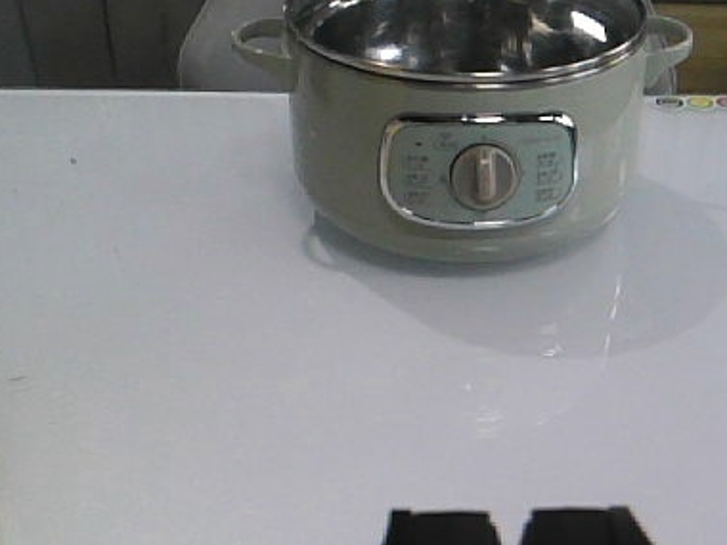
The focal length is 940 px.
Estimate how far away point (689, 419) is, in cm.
52.4
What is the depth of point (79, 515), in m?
0.46
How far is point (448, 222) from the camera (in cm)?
57.8
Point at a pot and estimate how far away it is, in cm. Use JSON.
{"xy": [465, 81], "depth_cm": 53.8}
